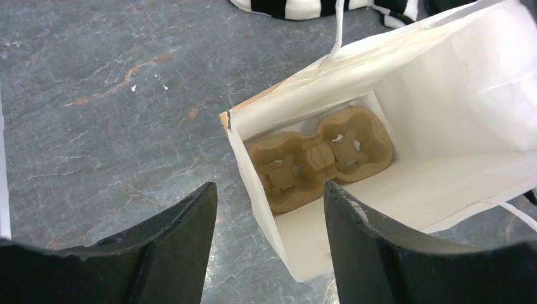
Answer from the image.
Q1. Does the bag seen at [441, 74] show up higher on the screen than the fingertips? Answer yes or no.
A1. yes

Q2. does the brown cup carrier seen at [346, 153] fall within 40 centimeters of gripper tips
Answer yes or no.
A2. yes

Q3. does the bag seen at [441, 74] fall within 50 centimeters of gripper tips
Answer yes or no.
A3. yes

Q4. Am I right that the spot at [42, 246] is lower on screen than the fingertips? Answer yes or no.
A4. yes

